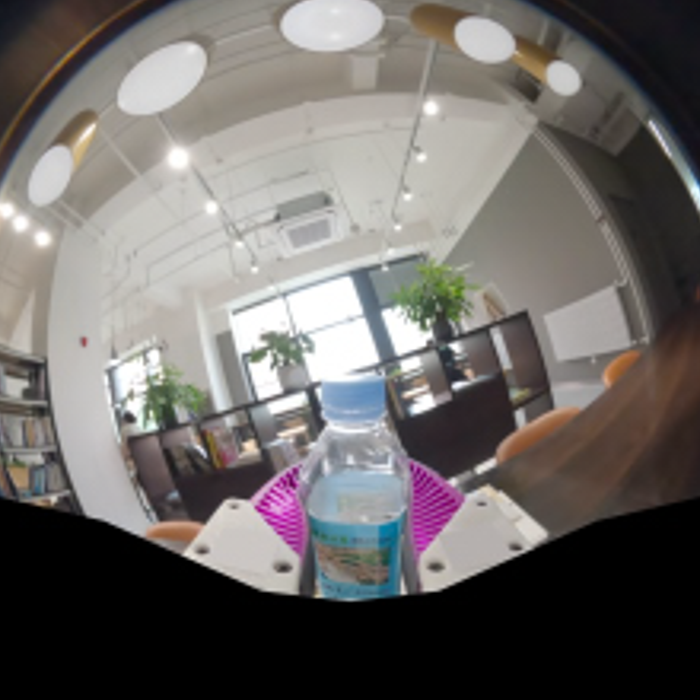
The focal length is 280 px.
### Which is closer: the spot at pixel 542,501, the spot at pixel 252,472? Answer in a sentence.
The spot at pixel 542,501 is the nearer one.

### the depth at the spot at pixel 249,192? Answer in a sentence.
Its depth is about 3.34 m.

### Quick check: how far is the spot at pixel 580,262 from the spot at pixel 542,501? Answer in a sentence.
I'd say 3.30 m.

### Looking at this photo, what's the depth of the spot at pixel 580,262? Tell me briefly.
Maybe 2.28 m.

